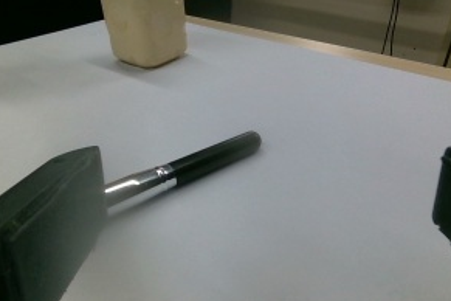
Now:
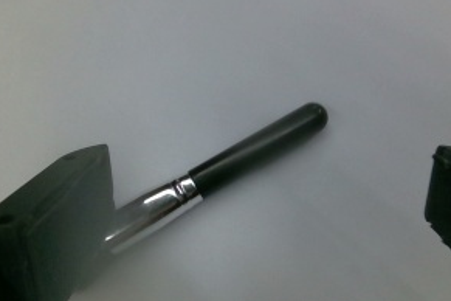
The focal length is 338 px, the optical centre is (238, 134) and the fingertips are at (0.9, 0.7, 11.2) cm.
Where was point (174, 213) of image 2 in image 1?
[154, 188]
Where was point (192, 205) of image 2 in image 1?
[168, 187]
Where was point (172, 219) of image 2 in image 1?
[152, 195]
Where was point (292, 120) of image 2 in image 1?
[238, 137]
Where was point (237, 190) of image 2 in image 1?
[201, 183]
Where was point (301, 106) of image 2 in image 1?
[244, 132]
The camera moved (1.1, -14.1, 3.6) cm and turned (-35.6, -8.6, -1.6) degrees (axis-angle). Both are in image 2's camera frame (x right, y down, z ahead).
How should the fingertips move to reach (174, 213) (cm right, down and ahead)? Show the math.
Match in image 1: (154, 188)
Lens distortion: small
Without the rotation = (154, 188) rotated by (35.6, 8.6, 1.6) degrees = (204, -36)
Shift in y = -36 - 213 = -249 px
Pixels from centre = -36 - 134 = -170 px
Depth = (focal length × move down - pixels from centre × move ahead) / shift = (338 × (-14.1) - (-170) × 3.6) / (-249) = (-4765.8 - (-612)) / (-249) = -4153.8 / (-249) = 16.7 cm
Right of the camera = (x - centre x) × depth / focal length = (174 - 238) × 16.7 / 338 = -3.2 cm
Down from the camera = (y - centre y) × depth / focal length = (213 - 134) × 16.7 / 338 = 3.9 cm
From the fingertips = (right, down, depth) - fingertips = (-3.2, 3.9, 16.7) - (0.9, 0.7, 11.2) = (-4.1, 3.2, 5.5) cm
Between the fingers? no
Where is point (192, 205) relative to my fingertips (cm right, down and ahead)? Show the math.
Match in image 1: (168, 187)
Lens distortion: small
Without the rotation = (168, 187) rotated by (35.6, 8.6, 1.6) degrees = (218, -37)
Shift in y = -37 - 205 = -242 px
Pixels from centre = -37 - 134 = -171 px
Depth = (focal length × move down - pixels from centre × move ahead) / shift = (338 × (-14.1) - (-171) × 3.6) / (-242) = (-4765.8 - (-615.6)) / (-242) = -4150.2 / (-242) = 17.1 cm
Right of the camera = (x - centre x) × depth / focal length = (192 - 238) × 17.1 / 338 = -2.3 cm
Down from the camera = (y - centre y) × depth / focal length = (205 - 134) × 17.1 / 338 = 3.6 cm
From the fingertips = (right, down, depth) - fingertips = (-2.3, 3.6, 17.1) - (0.9, 0.7, 11.2) = (-3.2, 2.9, 5.9) cm
Between the fingers? no
